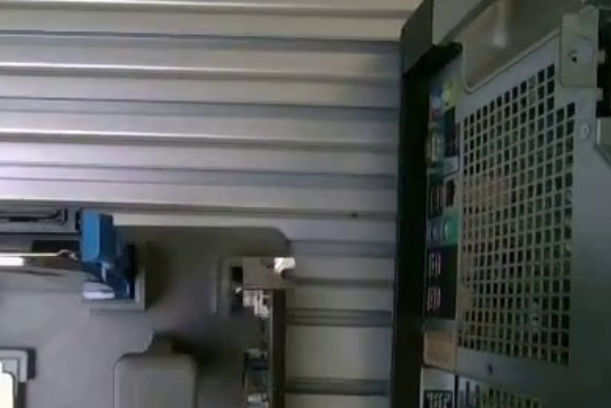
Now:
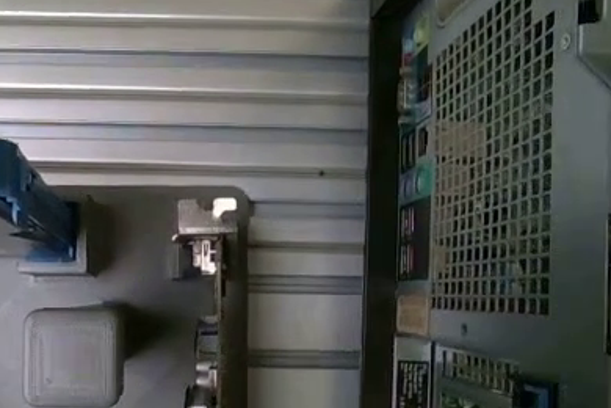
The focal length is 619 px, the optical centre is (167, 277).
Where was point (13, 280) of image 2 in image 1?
[73, 313]
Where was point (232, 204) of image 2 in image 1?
[291, 263]
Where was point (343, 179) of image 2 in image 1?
[374, 220]
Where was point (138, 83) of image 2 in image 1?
[186, 131]
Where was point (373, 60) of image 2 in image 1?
[404, 114]
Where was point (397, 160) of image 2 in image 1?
[424, 207]
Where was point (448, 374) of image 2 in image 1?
[471, 403]
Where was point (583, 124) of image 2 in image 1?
[600, 205]
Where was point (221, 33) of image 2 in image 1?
[263, 86]
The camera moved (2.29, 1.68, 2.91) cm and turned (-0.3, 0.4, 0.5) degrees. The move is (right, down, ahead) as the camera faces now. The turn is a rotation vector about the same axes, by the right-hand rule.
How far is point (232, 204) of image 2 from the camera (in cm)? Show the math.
In image 1: (291, 263)
Lens distortion: small
Without the rotation = (291, 263) rotated by (0.3, -0.4, -0.5) degrees = (286, 259)
Parallax in y = 259 - 204 = 55 px
Pixels from centre = 259 - 277 = -18 px
Depth = (focal length * move down - pixels from centre * move ahead) / parallax = (619 * 1.68 - (-18) * 2.91) / 55 = (1039.92 - (-52.38)) / 55 = 1092.3 / 55 = 19.9 cm
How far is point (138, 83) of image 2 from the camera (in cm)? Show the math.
In image 1: (186, 131)
Lens distortion: small
Without the rotation = (186, 131) rotated by (0.3, -0.4, -0.5) degrees = (180, 127)
Parallax in y = 127 - 83 = 44 px
Pixels from centre = 127 - 277 = -150 px
Depth = (focal length * move down - pixels from centre * move ahead) / parallax = (619 * 1.68 - (-150) * 2.91) / 44 = (1039.92 - (-436.5)) / 44 = 1476.42 / 44 = 33.6 cm
